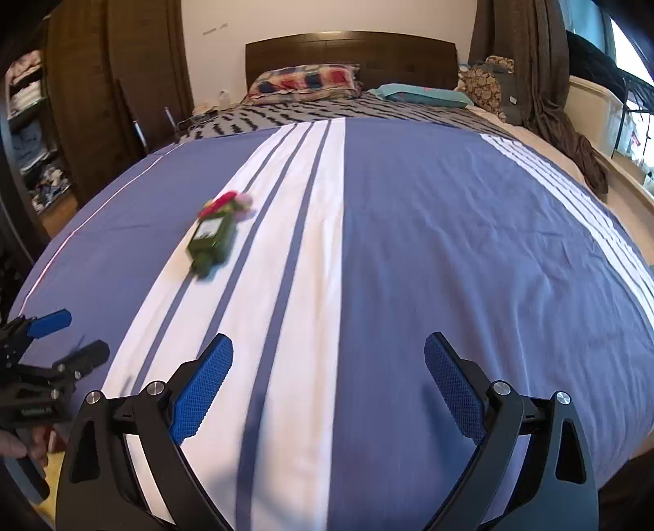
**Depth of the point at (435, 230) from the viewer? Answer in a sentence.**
From the viewpoint of this photo, the point at (435, 230) is 24.8 cm away.

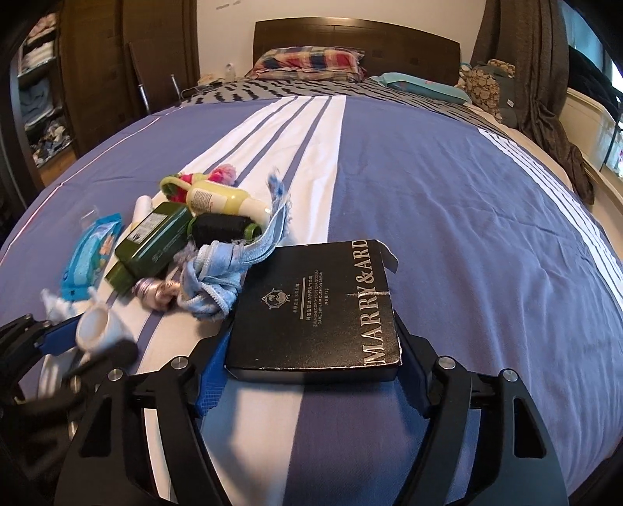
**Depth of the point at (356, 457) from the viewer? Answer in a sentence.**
From the viewpoint of this photo, the point at (356, 457) is 7.3 cm away.

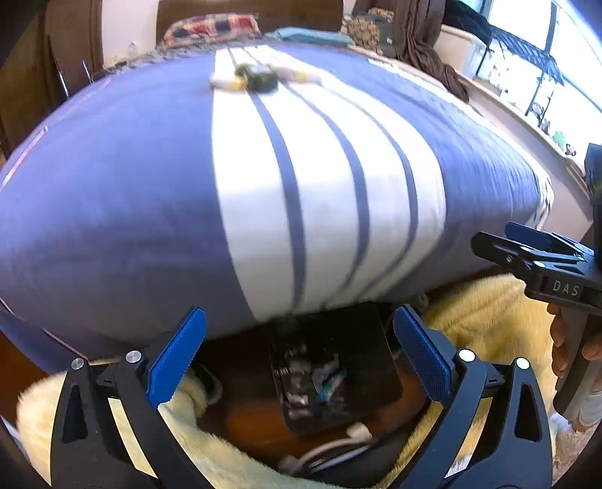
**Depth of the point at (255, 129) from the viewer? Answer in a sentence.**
From the viewpoint of this photo, the point at (255, 129) is 16.3 cm away.

